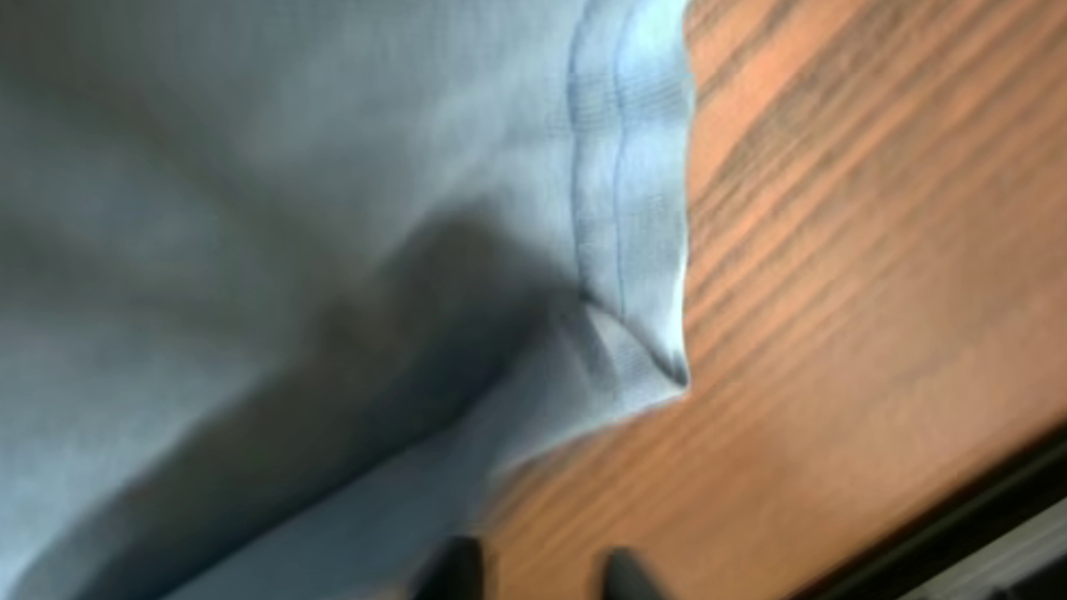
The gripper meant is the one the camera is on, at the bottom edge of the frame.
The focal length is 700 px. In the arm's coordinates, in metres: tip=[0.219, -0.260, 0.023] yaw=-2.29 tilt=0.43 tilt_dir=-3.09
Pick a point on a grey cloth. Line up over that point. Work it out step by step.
Grey cloth: pixel (269, 168)
Where the gripper would land: (480, 388)
Offset right in the image: about -0.023 m
Offset up in the image: about 0.046 m
Image right, in the arm's axes = (cos(yaw), sin(yaw)) = (cos(-2.29), sin(-2.29)) = (-0.659, -0.752)
Image up, in the arm's axes = (-sin(yaw), cos(yaw)) = (0.752, -0.659)
Move = offset right * image right + offset up * image up = -0.023 * (-0.659, -0.752) + 0.046 * (0.752, -0.659) = (0.050, -0.013) m
Goal = tip + move = (0.219, -0.260) + (0.050, -0.013) = (0.269, -0.273) m
Distance to move = sqrt(0.050^2 + (-0.013)^2) = 0.052 m
Lined up already (within 0.02 m)? 0.052 >= 0.02, so no
